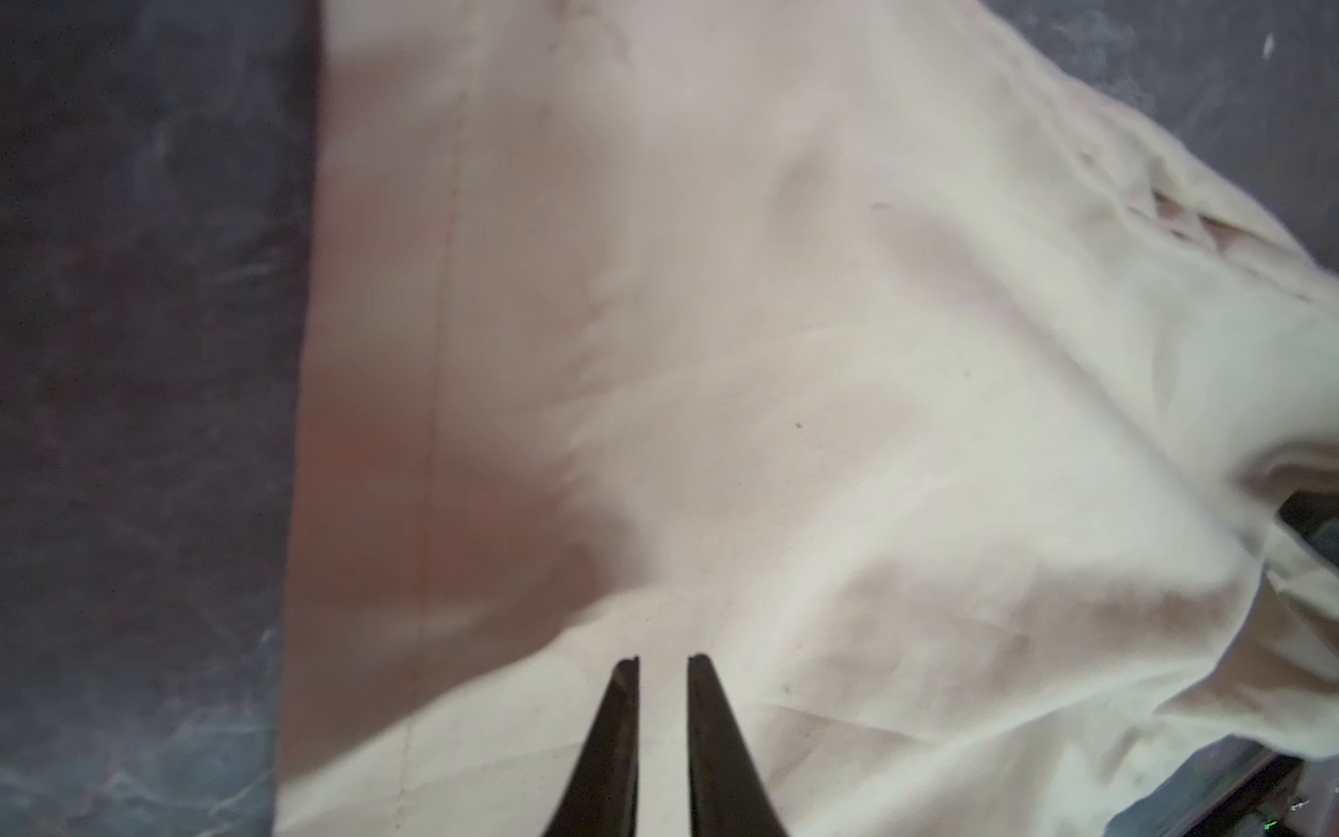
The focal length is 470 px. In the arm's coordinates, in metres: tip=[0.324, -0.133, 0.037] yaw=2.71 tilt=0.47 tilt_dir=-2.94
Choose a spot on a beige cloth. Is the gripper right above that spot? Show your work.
Beige cloth: pixel (816, 361)
Spot straight below the gripper: (629, 628)
Gap right in the image ≈ 0.043 m
Gap up in the image ≈ 0.058 m
Image right, in the arm's axes = (cos(yaw), sin(yaw)) = (cos(2.71), sin(2.71)) = (-0.908, 0.418)
Image up, in the arm's axes = (-sin(yaw), cos(yaw)) = (-0.418, -0.908)
Move = gap right × image right + gap up × image up = 0.043 × (-0.908, 0.418) + 0.058 × (-0.418, -0.908) = (-0.063, -0.035) m
Goal = tip + move = (0.324, -0.133) + (-0.063, -0.035) = (0.261, -0.168) m
Distance to move = √((-0.063)² + (-0.035)²) = 0.072 m
Lined up (within 0.02 m)? 0.072 ≥ 0.02, so no
